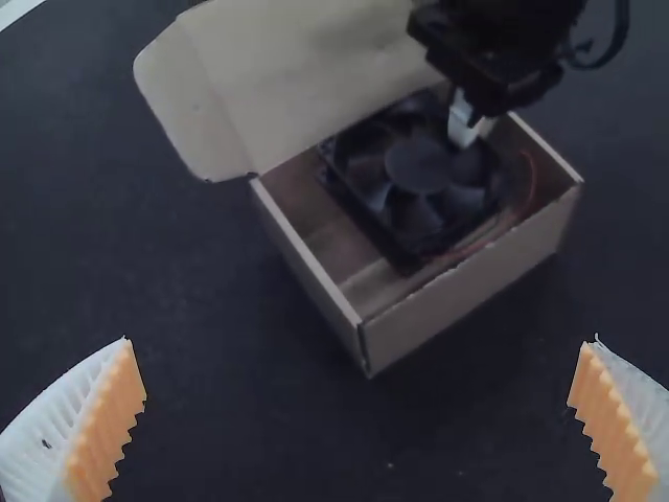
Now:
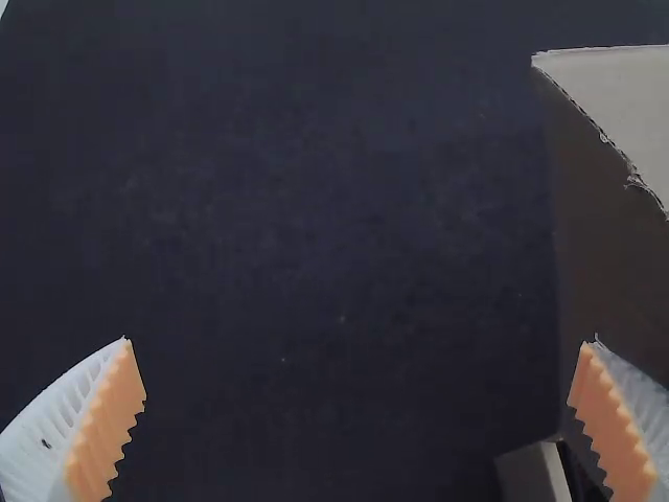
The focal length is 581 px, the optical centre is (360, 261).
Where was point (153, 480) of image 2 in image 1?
[88, 347]
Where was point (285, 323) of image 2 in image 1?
[140, 230]
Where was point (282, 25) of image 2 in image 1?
[105, 86]
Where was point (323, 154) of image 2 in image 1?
[142, 142]
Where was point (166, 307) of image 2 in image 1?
[76, 252]
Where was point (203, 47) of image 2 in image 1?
[63, 117]
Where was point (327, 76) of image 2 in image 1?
[136, 102]
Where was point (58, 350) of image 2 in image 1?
[20, 306]
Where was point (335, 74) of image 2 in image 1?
[140, 100]
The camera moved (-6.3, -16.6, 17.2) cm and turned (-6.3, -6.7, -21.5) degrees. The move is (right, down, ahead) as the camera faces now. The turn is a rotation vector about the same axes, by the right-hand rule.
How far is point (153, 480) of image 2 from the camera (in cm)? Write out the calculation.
In image 1: (88, 347)
Lens distortion: too large to triangulate
Depth by eye ≈ 26.2 cm
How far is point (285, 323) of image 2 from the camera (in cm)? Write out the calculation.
In image 1: (140, 230)
Lens distortion: too large to triangulate
Depth by eye ≈ 29.8 cm
